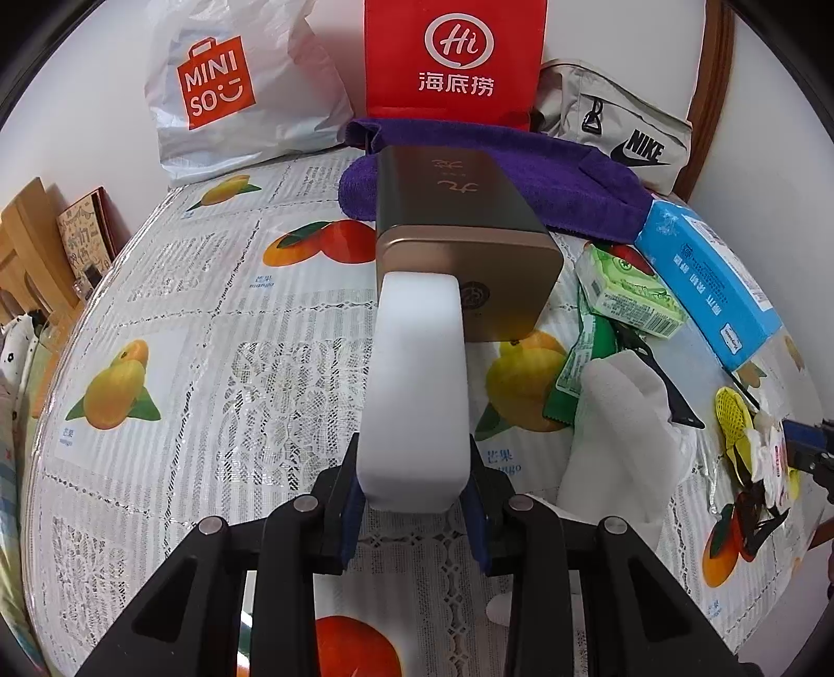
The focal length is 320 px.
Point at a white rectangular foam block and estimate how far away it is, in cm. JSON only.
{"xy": [412, 454], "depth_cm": 8.0}
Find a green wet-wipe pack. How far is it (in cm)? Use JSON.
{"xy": [598, 339], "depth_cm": 15.9}
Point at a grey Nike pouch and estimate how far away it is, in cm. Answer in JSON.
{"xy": [580, 118], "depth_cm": 31.9}
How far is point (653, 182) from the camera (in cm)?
37.0
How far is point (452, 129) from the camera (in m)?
0.33
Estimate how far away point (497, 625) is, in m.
0.09
